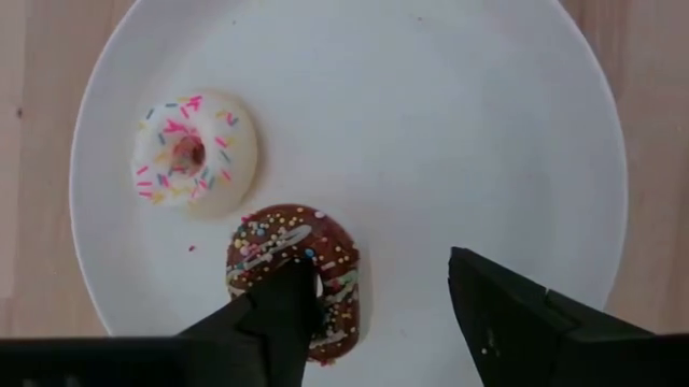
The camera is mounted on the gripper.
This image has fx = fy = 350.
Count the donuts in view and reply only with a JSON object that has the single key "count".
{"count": 2}

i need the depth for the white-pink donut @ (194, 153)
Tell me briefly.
Estimated at 5.7 inches.

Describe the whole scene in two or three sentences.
A white plate sits on a light wooden surface, holding a white donut with colorful sprinkles and a chocolate-brown one with sprinkles and pale icing streaks. Two black gripper fingers reach in from the bottom of the view, with the left one overlapping the chocolate-brown donut.

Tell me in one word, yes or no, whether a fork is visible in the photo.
No

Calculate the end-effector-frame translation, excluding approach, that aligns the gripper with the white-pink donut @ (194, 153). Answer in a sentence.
Move 2.9 inches to the left and 0.9 inches up to align with the white-pink donut @ (194, 153).

